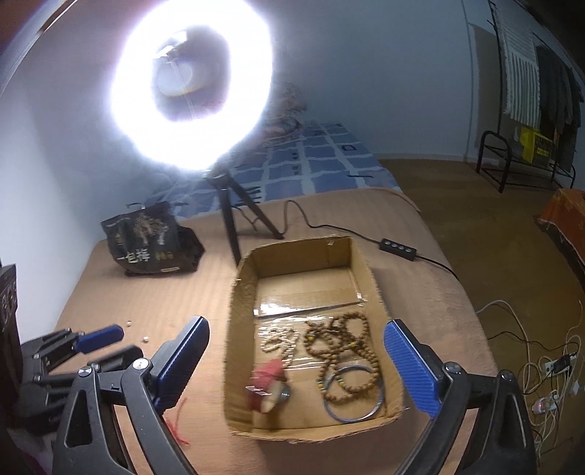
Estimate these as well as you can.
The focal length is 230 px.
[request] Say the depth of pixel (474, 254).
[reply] Approximately 74.2 centimeters.
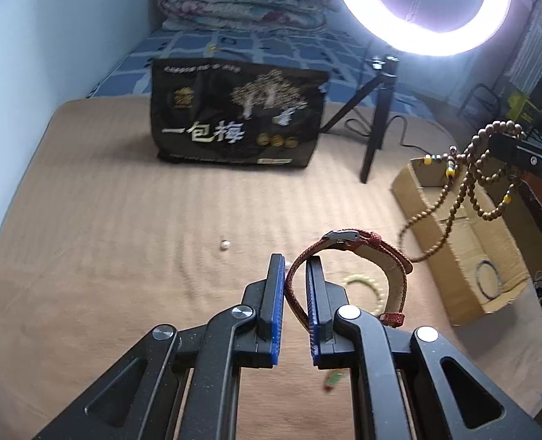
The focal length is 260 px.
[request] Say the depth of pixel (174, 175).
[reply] Approximately 33.7 centimeters.
